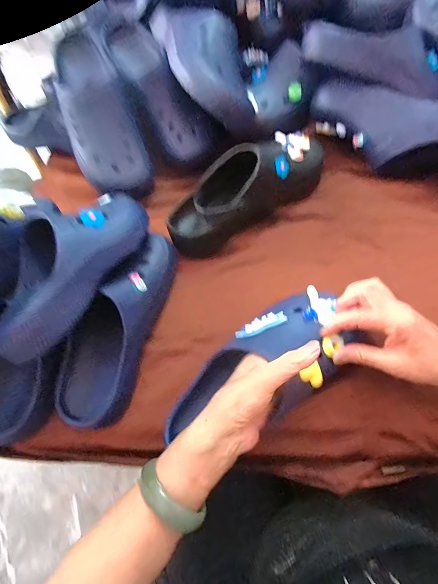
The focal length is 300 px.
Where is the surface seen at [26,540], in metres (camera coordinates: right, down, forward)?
(-0.516, 0.666, 0.811)

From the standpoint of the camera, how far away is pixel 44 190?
541 mm

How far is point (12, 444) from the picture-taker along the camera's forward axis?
0.363 metres

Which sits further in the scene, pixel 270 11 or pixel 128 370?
pixel 270 11

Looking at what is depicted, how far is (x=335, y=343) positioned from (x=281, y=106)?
451 millimetres

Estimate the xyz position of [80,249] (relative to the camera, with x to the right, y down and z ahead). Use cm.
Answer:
(-14.9, -4.6, 32.6)

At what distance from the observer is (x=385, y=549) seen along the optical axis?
338 millimetres

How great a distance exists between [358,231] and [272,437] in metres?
0.322

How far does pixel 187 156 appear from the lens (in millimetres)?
512

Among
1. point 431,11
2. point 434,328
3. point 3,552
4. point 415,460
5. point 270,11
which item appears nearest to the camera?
point 434,328

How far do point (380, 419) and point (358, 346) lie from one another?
0.324 feet

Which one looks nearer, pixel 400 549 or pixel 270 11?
pixel 400 549

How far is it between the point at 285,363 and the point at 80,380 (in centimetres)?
24.8

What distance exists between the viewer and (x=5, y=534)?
0.821 m

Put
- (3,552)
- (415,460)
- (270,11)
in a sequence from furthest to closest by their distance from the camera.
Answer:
(3,552), (270,11), (415,460)

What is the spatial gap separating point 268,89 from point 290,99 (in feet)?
0.147

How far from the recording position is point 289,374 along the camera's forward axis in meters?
0.262

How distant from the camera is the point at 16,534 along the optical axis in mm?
819

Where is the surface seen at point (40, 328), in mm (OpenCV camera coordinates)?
(-175, 36, 298)

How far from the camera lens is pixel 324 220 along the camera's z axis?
46.3 cm

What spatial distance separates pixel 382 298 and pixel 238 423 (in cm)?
19.4

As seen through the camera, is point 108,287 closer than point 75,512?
Yes

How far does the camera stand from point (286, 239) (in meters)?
0.469
